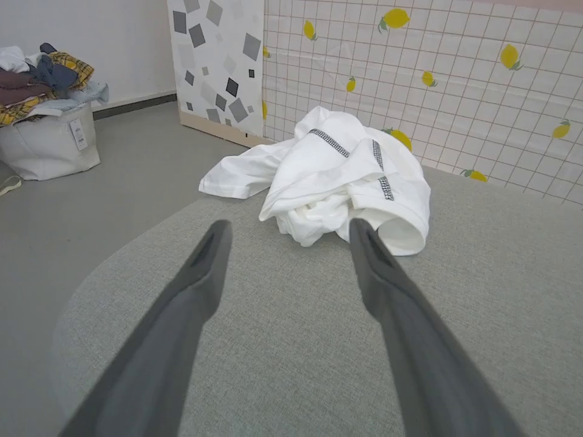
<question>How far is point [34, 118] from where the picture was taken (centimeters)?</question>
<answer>About 94.5 cm from the camera.</answer>
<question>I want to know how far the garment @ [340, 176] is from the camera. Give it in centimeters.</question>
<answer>30.2 cm.</answer>
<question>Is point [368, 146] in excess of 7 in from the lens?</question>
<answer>Yes</answer>
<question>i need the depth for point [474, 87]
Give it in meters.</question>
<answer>0.816 m from the camera.</answer>
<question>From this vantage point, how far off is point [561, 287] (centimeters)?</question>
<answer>It's 28.0 cm away.</answer>
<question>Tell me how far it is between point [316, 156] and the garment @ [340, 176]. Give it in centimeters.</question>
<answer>approx 7.0 cm</answer>
